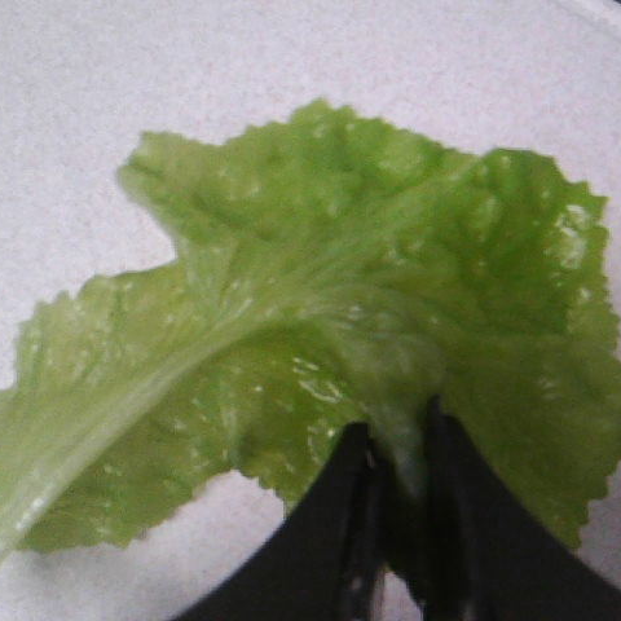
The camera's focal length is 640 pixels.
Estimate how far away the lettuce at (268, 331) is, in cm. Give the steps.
Physical span ≈ 13.4 cm
Endpoints: (18, 345), (614, 314)
Span in the image = √((614 - 18)² + (345 - 314)²) = 597 px
Depth = focal length × physical span / span in the image = 640 × 13.4 / 597 = 14.4 cm
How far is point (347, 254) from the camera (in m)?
0.138
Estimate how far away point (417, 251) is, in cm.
14.0
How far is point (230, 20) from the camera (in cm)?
17.0
